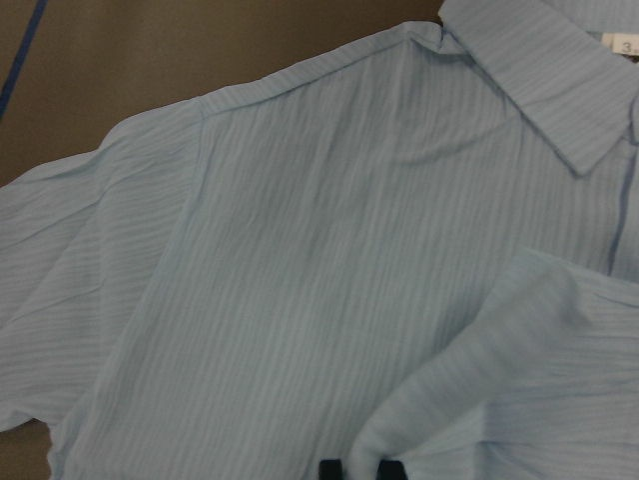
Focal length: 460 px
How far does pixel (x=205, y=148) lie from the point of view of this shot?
That's 29.2 cm.
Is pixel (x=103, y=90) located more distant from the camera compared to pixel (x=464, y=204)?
Yes.
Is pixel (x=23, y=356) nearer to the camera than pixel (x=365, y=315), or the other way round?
It's pixel (x=365, y=315).
